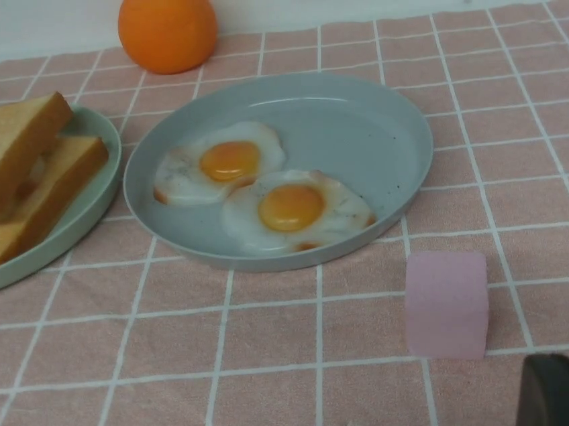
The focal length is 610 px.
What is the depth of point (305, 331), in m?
0.293
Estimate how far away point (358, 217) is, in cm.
33.7
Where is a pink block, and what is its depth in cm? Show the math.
Position in the image: (446, 275)
Endpoints: (446, 358), (448, 252)
Span in pixels = sqrt((448 - 446)^2 + (358 - 252)^2) = 106 px
Real span ≈ 4.7 cm
Distance = focal length * real span / span in pixels = 610 * 4.7 / 106 = 27.0 cm
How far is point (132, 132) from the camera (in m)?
0.440
